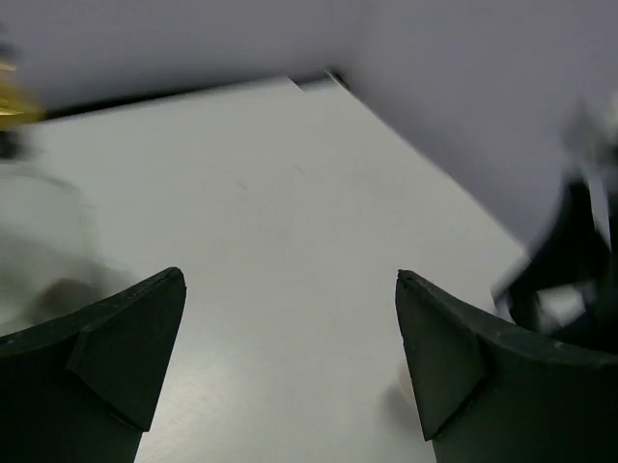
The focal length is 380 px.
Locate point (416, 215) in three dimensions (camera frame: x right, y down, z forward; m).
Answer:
(0.193, -0.033, 0.638)

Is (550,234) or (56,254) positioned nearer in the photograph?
(550,234)

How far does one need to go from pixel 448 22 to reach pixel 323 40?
0.880 feet

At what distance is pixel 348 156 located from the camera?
681 millimetres

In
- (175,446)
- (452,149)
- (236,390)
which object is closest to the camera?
(175,446)

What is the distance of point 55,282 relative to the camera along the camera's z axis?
36.7cm

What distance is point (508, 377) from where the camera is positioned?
0.066 metres

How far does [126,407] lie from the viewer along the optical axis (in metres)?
0.102

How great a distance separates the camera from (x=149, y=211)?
1.615 feet

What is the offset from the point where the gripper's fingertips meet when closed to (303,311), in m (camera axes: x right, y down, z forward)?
(0.008, 0.077, 0.319)

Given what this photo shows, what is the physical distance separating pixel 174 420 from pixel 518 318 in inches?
12.29

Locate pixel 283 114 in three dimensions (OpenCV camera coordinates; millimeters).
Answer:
(-34, -225, 705)

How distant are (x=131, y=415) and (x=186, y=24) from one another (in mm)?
652

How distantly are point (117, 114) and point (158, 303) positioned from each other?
0.557m

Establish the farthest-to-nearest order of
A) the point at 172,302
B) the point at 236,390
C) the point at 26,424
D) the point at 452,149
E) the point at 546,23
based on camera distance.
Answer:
the point at 452,149, the point at 546,23, the point at 236,390, the point at 172,302, the point at 26,424

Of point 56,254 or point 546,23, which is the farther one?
point 546,23

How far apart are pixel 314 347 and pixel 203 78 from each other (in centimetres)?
54.3

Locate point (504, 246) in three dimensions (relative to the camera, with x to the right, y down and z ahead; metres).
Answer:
(0.353, 0.020, 0.655)

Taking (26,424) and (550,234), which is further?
(550,234)

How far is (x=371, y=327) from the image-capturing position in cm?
48.2

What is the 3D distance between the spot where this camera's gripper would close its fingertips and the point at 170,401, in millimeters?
289

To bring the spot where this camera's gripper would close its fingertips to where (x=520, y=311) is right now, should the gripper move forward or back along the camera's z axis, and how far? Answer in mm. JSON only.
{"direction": "forward", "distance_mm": 118}

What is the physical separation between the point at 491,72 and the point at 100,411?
0.775m

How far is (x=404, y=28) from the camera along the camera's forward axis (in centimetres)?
75.0

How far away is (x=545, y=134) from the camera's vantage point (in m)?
0.653

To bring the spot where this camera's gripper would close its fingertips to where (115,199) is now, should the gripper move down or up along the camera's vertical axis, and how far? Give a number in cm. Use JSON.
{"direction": "up", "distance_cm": 6.3}

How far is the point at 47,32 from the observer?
491 millimetres
